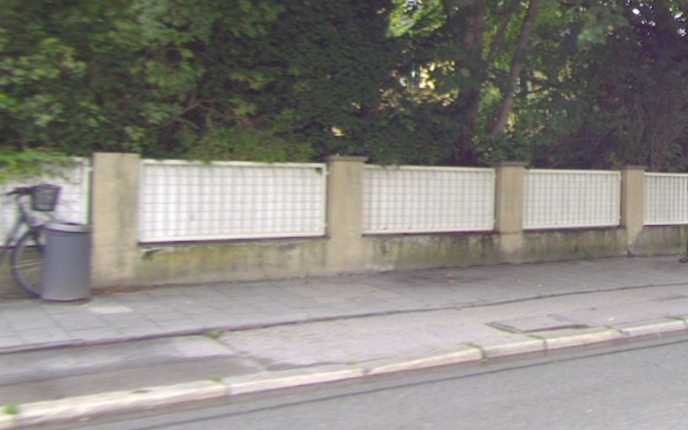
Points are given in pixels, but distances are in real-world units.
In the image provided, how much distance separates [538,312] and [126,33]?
525 centimetres

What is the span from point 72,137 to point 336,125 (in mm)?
3022

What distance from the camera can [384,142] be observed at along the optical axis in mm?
11365

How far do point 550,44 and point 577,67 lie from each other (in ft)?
2.65

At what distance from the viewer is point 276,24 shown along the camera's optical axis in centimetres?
1032

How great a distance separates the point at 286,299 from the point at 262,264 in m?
1.43

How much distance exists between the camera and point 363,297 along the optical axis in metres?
9.40

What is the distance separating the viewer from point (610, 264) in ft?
40.6

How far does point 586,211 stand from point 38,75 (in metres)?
8.19

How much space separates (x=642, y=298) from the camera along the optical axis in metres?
9.85

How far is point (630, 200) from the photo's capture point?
13675 mm

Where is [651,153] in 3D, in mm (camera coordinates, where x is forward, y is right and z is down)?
(15069, 5782, -1114)

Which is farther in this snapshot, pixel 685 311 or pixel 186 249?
pixel 186 249

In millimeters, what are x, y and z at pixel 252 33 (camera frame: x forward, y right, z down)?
(9964, -1006, -2015)

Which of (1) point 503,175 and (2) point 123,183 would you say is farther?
(1) point 503,175

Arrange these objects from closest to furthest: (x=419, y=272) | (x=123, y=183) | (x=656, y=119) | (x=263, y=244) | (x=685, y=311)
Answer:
(x=685, y=311) → (x=123, y=183) → (x=263, y=244) → (x=419, y=272) → (x=656, y=119)

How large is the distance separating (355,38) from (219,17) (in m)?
1.68

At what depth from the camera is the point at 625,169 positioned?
44.9 ft

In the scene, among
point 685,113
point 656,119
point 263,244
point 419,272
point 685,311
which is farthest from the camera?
point 656,119

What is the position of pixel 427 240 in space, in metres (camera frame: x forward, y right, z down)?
(11.73, 1.19, 0.35)

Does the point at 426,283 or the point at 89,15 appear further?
the point at 426,283

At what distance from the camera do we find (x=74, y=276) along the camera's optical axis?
351 inches

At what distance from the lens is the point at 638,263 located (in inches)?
497
